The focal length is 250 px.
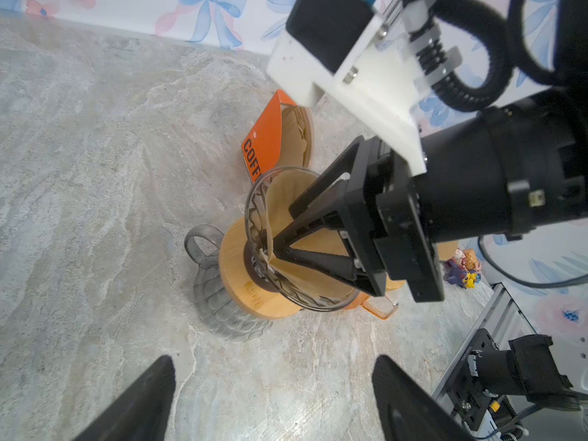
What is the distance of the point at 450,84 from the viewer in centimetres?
11.8

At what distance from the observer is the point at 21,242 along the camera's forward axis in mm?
225

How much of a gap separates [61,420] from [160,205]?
214 millimetres

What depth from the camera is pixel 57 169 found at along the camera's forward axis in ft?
0.881

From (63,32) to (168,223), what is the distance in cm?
32.4

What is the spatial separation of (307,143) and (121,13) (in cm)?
39.2

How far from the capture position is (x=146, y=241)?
284 millimetres

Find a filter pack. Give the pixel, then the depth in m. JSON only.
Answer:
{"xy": [263, 134], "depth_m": 0.371}

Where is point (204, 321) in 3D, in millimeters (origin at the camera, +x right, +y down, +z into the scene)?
(-103, 107, 272)

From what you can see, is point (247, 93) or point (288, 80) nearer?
point (288, 80)

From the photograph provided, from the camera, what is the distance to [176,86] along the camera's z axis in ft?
1.363

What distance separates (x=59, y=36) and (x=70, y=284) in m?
0.354

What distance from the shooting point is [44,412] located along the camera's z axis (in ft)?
0.612

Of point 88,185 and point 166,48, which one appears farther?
point 166,48

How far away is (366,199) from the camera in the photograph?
4.90 inches

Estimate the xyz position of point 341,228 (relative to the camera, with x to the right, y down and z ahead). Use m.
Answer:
(0.025, 0.004, 0.136)

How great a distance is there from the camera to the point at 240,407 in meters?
0.261

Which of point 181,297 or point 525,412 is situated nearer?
point 181,297

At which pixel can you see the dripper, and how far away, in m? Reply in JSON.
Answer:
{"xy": [235, 263], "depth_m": 0.214}

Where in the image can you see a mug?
(224, 316)
